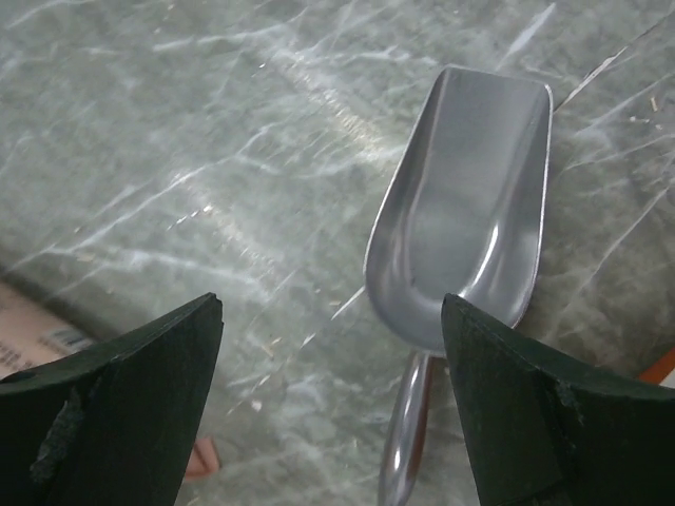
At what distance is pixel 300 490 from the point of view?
266mm

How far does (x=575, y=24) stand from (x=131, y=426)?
0.260m

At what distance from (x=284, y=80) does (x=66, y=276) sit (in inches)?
7.68

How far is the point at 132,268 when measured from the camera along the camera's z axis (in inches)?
10.57

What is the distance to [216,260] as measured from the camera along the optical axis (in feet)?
0.849

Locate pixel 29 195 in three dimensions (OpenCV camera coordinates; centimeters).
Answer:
(-21.3, -3.7, 27.5)

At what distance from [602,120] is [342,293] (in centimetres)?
17.0

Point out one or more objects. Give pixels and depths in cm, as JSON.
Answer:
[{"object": "metal scoop", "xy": [464, 200], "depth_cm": 23.1}]

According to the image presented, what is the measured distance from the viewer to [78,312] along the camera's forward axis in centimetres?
27.8

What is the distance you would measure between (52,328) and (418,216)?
223 millimetres

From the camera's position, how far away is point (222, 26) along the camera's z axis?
0.799 feet

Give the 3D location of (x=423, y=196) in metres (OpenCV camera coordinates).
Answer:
(0.044, -0.031, 0.235)

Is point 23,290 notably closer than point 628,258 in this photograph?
No

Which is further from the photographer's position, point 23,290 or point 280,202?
point 23,290

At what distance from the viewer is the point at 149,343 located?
0.310ft

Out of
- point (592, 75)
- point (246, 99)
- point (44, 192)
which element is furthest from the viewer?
point (44, 192)

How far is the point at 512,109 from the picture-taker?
19.7 cm

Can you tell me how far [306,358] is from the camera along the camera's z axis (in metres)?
0.256
